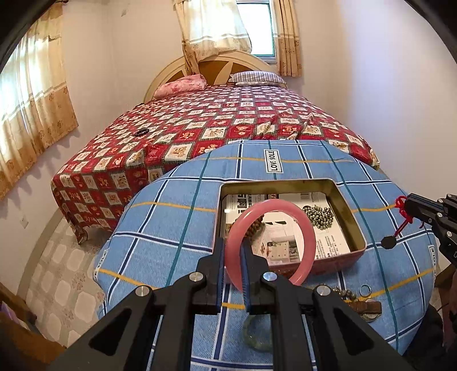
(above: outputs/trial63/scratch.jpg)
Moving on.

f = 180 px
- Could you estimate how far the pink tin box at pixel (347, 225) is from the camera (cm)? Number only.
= 22.8
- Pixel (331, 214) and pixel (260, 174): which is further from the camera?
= pixel (260, 174)
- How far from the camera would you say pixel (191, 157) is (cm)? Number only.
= 50.3
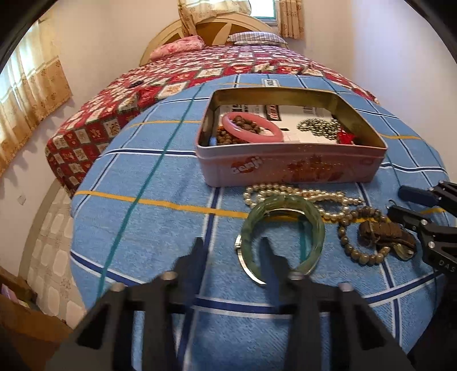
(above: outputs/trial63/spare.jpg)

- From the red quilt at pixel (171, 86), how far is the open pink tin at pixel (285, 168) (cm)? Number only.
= 49.7
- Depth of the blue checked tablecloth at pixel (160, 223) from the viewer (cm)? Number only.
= 14.3
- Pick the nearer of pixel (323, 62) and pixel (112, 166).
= pixel (112, 166)
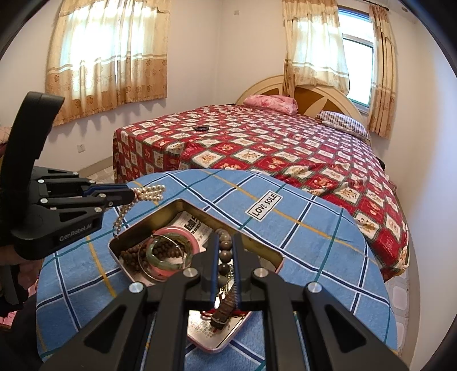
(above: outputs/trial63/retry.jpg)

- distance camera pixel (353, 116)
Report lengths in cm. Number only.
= 148.2
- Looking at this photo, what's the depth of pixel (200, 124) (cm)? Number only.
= 97.3
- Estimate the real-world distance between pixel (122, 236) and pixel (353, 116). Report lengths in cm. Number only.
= 232.7
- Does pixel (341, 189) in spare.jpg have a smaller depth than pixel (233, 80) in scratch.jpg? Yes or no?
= yes
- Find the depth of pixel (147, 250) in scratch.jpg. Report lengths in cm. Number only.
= 24.0
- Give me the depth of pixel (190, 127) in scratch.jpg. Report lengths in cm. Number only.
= 63.0
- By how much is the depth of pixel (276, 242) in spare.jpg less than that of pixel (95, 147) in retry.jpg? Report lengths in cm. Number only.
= 139.4
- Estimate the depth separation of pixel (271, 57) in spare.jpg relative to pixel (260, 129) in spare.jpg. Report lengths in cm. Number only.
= 47.3
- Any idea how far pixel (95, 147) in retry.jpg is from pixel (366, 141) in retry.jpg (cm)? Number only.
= 291.8
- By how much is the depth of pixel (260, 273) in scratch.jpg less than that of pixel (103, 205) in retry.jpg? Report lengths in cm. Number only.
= 5.3
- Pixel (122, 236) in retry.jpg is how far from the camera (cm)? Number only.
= 21.9
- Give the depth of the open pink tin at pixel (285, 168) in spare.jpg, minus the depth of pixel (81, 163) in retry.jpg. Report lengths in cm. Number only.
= -129.8
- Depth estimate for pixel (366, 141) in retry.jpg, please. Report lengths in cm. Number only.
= 129.2
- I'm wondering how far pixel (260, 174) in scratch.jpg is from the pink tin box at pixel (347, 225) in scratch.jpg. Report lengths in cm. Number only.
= 20.2
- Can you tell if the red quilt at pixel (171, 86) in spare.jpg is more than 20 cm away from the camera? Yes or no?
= yes
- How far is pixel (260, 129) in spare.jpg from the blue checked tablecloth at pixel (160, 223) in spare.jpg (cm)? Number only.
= 16.9
